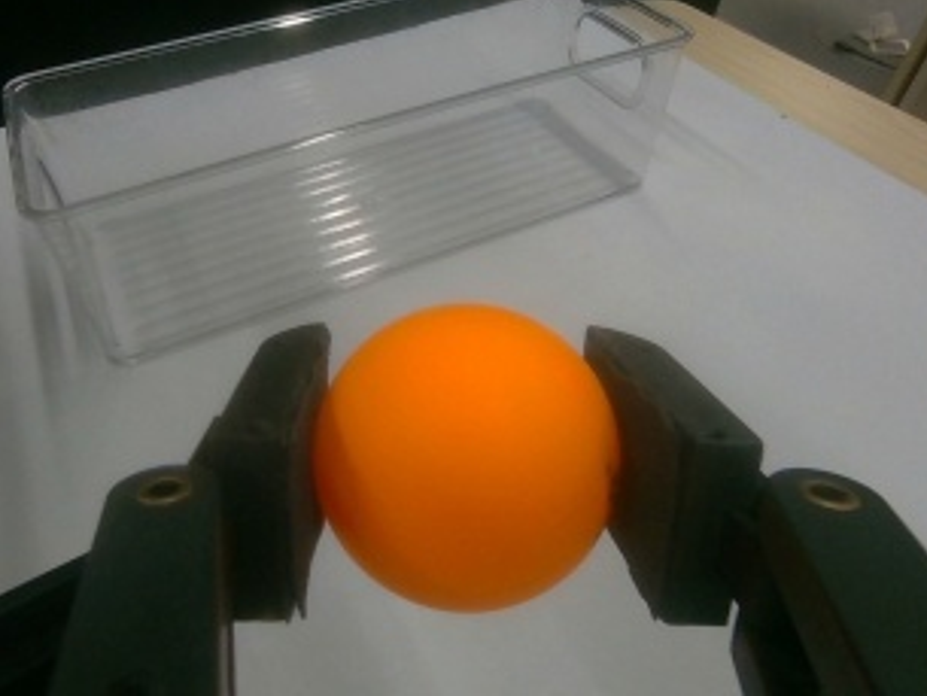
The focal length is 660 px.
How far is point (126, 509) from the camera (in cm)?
6.2
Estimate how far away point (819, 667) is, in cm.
5.2
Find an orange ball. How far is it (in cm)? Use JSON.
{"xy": [463, 430], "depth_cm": 6.3}
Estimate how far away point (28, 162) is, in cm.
23.0
